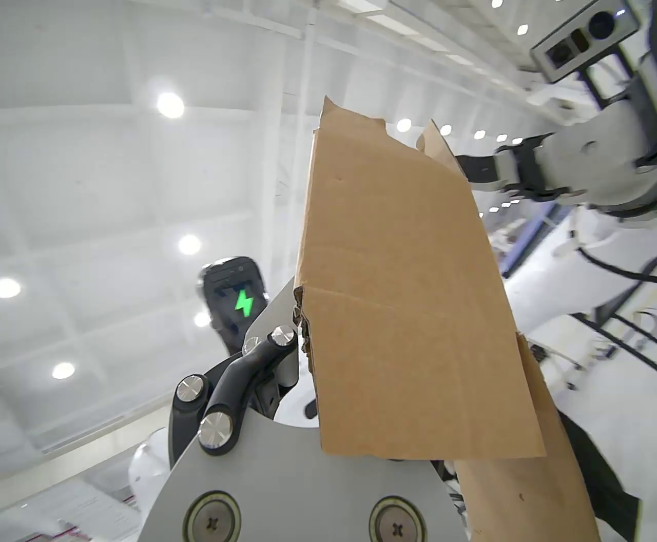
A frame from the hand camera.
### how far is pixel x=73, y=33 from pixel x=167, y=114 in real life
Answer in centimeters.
About 88.5 centimeters, straight-line.

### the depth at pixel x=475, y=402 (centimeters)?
Looks like 6.2 centimeters.

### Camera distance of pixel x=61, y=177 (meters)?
It's about 2.256 meters away.

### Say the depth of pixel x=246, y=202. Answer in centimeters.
Estimated at 342.5 centimeters.

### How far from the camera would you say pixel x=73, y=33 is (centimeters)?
171.4 centimeters from the camera.

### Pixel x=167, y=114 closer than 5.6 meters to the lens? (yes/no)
Yes

